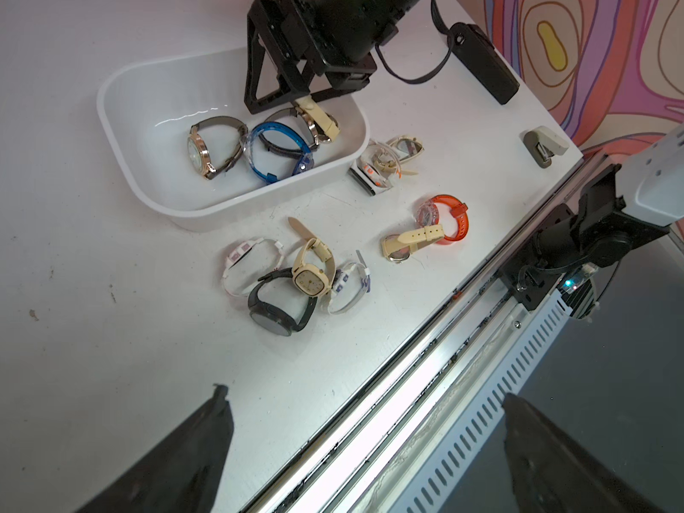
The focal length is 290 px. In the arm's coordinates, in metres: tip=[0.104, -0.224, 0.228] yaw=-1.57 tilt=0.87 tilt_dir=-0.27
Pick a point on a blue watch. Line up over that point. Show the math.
Blue watch: pixel (266, 127)
Spot straight below the gripper: (298, 384)
Gap right in the picture ~ -0.060 m
Gap up in the picture ~ 0.262 m
Picture right, in the arm's axes = (cos(yaw), sin(yaw)) = (cos(-1.57), sin(-1.57)) = (0.001, -1.000)
Picture up, in the arm's axes = (-sin(yaw), cos(yaw)) = (1.000, 0.001)
Move = gap right * picture right + gap up * picture up = -0.060 * (0.001, -1.000) + 0.262 * (1.000, 0.001) = (0.262, 0.060) m
New position = tip + move = (0.104, -0.224) + (0.262, 0.060) = (0.366, -0.164) m
Distance to move = sqrt(0.262**2 + 0.060**2) = 0.269 m
Lined up already (within 0.02 m)? 0.269 >= 0.02, so no
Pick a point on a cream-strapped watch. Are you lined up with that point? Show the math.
Cream-strapped watch: pixel (312, 280)
Spot straight below the gripper: (298, 384)
Gap right in the picture ~ 0.003 m
Gap up in the picture ~ 0.092 m
Picture right, in the arm's axes = (cos(yaw), sin(yaw)) = (cos(-1.57), sin(-1.57)) = (0.001, -1.000)
Picture up, in the arm's axes = (-sin(yaw), cos(yaw)) = (1.000, 0.001)
Move = gap right * picture right + gap up * picture up = 0.003 * (0.001, -1.000) + 0.092 * (1.000, 0.001) = (0.092, -0.003) m
New position = tip + move = (0.104, -0.224) + (0.092, -0.003) = (0.196, -0.227) m
Distance to move = sqrt(0.092**2 + (-0.003)**2) = 0.092 m
Lined up (within 0.02 m)? 0.092 >= 0.02, so no
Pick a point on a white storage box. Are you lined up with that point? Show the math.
White storage box: pixel (158, 97)
Spot straight below the gripper: (298, 384)
Gap right in the picture ~ -0.170 m
Gap up in the picture ~ 0.267 m
Picture right, in the arm's axes = (cos(yaw), sin(yaw)) = (cos(-1.57), sin(-1.57)) = (0.001, -1.000)
Picture up, in the arm's axes = (-sin(yaw), cos(yaw)) = (1.000, 0.001)
Move = gap right * picture right + gap up * picture up = -0.170 * (0.001, -1.000) + 0.267 * (1.000, 0.001) = (0.267, 0.170) m
New position = tip + move = (0.104, -0.224) + (0.267, 0.170) = (0.371, -0.054) m
Distance to move = sqrt(0.267**2 + 0.170**2) = 0.317 m
Lined up (within 0.02 m)? 0.317 >= 0.02, so no
